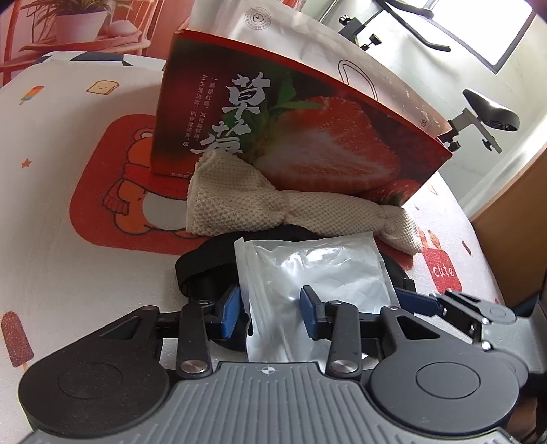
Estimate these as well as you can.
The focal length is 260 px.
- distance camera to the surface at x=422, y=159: 236 mm.
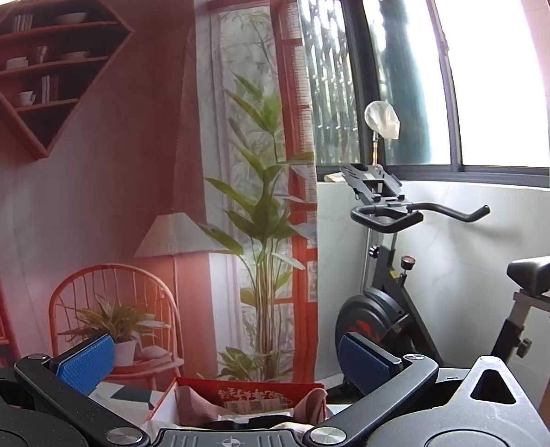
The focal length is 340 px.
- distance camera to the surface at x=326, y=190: 1581 mm.
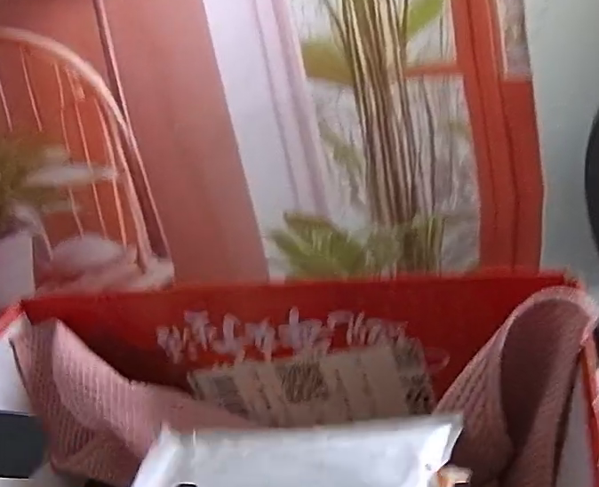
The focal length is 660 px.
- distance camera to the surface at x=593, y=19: 1127 mm.
